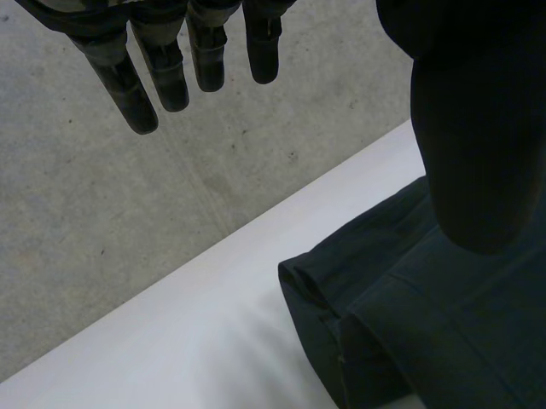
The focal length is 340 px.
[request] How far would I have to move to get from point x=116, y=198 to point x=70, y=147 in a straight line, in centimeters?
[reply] Approx. 11.0 centimeters.
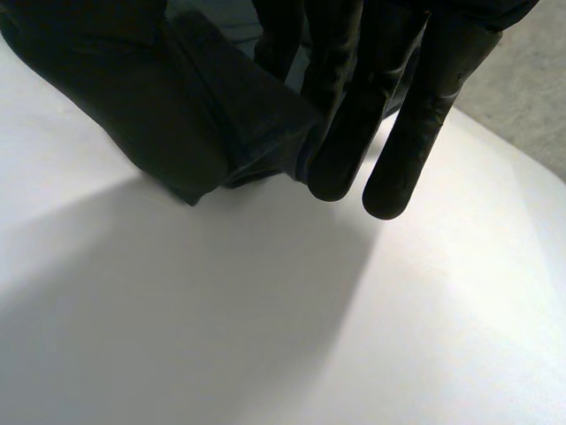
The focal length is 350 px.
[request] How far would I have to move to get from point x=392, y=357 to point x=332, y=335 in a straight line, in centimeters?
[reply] Approx. 3.0 centimeters.
